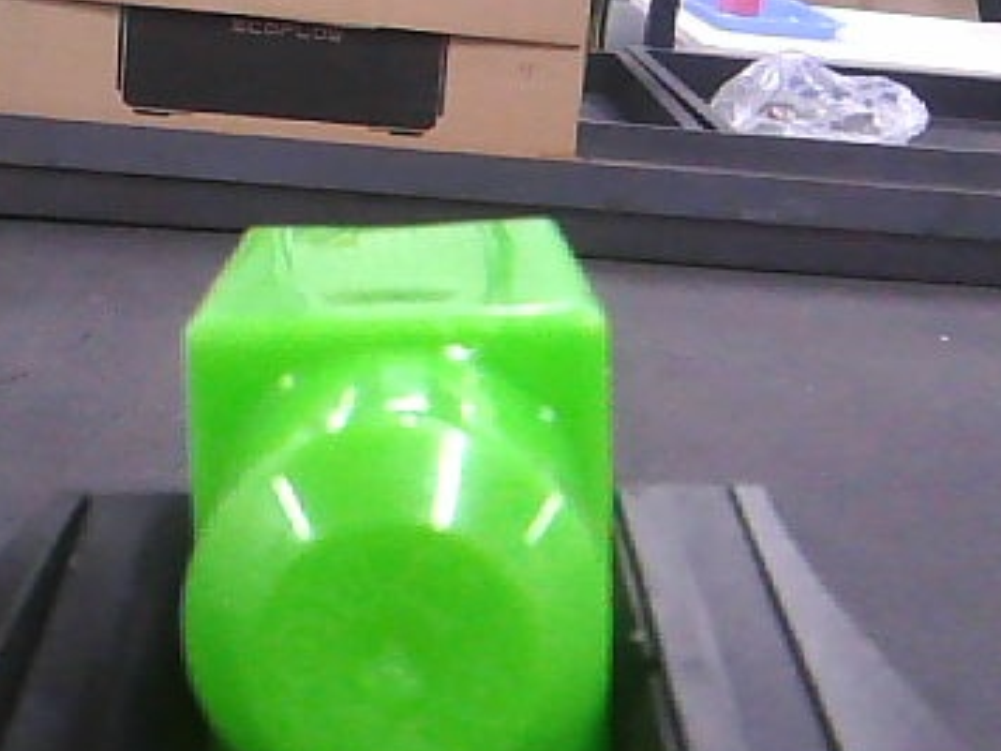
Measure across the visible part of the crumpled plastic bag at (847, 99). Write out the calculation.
Physical size ~ 24.9 cm
Edges: (719, 90), (924, 105)
Size in pixels = sqrt((924 - 719)**2 + (105 - 90)**2) = 206 px
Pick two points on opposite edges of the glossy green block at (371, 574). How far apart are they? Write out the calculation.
Physical size ~ 2.8 cm
Edges: (185, 579), (615, 568)
Size in pixels = sqrt((615 - 185)**2 + (579 - 568)**2) = 430 px
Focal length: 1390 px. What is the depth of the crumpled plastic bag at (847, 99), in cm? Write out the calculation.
Distance from the camera = focal length * physical size / size in pixels = 1390 * 24.9 / 206 = 168.0 cm
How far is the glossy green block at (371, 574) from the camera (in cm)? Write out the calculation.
Distance from the camera = focal length * physical size / size in pixels = 1390 * 2.8 / 430 = 9.1 cm
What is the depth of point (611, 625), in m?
0.090
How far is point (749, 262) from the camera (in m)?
1.057
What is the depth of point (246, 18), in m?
0.998
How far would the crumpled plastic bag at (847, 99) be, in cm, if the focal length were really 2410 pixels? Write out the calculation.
Distance from the camera = focal length * physical size / size in pixels = 2410 * 24.9 / 206 = 291.3 cm
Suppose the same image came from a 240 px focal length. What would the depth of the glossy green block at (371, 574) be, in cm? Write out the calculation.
Distance from the camera = focal length * physical size / size in pixels = 240 * 2.8 / 430 = 1.6 cm
